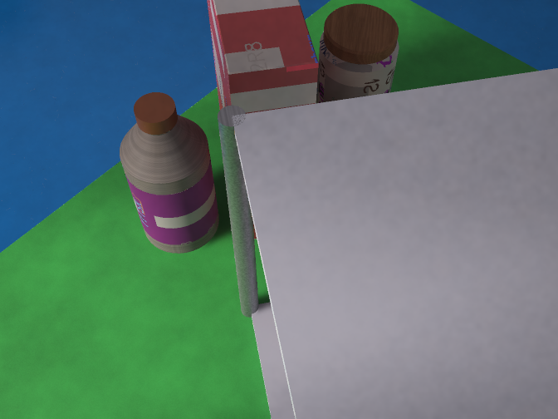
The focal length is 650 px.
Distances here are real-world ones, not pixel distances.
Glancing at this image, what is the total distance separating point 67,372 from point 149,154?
0.189 meters

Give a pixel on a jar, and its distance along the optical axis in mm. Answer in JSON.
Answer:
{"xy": [356, 53], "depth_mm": 553}

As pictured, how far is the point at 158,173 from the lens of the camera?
49.1 centimetres

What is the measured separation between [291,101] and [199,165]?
98 millimetres

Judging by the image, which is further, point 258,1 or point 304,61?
point 258,1

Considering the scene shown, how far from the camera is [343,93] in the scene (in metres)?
0.592

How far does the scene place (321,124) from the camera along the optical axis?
1.135 ft

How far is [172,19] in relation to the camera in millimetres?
1649

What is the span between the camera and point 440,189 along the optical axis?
0.322m

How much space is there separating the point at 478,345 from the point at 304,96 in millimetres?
228

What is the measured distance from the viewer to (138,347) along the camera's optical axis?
53.4 cm

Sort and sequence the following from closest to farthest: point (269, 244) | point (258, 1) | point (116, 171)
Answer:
point (269, 244)
point (258, 1)
point (116, 171)

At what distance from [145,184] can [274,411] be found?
200mm

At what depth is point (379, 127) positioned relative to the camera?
1.130ft

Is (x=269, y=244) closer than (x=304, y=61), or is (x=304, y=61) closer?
(x=269, y=244)

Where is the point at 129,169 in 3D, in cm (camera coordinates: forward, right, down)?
(49.9, -11.3, -3.1)

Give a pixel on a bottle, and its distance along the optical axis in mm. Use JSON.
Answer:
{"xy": [170, 175], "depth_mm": 493}

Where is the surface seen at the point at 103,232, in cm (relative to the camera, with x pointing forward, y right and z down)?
(59.6, -15.9, 2.1)

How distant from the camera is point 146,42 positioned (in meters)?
1.602
